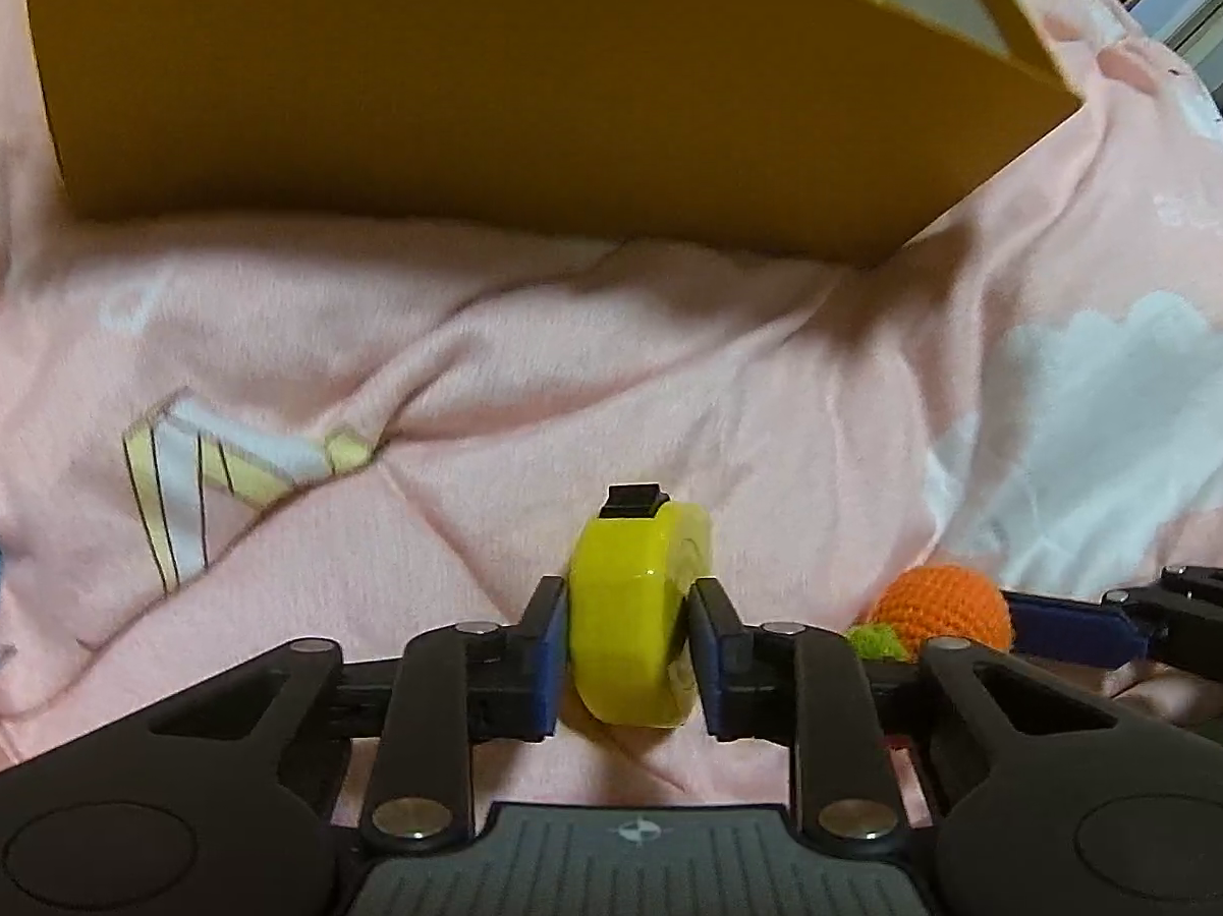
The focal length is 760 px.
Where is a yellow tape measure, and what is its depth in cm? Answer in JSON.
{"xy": [634, 631], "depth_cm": 14.0}
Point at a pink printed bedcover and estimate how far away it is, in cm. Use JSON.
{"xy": [736, 366], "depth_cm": 22.8}
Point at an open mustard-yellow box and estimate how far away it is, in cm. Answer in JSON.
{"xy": [533, 71], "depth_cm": 16.6}
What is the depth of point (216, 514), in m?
0.14
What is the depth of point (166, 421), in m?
0.14
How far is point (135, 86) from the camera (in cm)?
13.4
